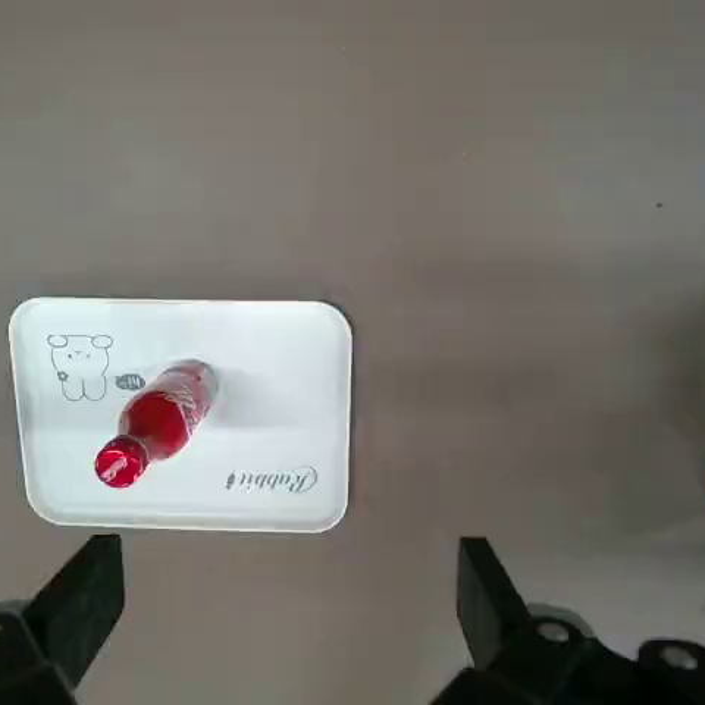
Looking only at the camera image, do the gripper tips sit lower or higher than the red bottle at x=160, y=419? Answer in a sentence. In the camera image, the gripper tips appear lower than the red bottle at x=160, y=419.
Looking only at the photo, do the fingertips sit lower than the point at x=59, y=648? No.
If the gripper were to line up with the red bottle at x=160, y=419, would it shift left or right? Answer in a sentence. In this image, the red bottle at x=160, y=419 sits on the gripper's left.
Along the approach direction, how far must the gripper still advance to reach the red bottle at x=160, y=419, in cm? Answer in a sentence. Ignoring sideways offset, the red bottle at x=160, y=419 is ahead of the fingertips along the tool axis by 23.7 centimetres.
